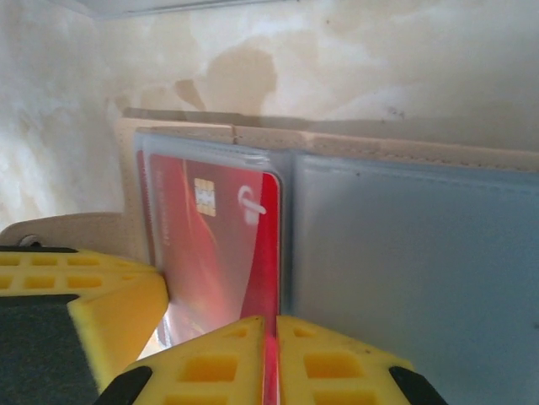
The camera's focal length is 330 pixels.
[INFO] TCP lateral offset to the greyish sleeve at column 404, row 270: 0.030 m right
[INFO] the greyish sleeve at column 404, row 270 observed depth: 0.075 m
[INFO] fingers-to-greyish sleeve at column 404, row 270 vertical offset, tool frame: 0.027 m up
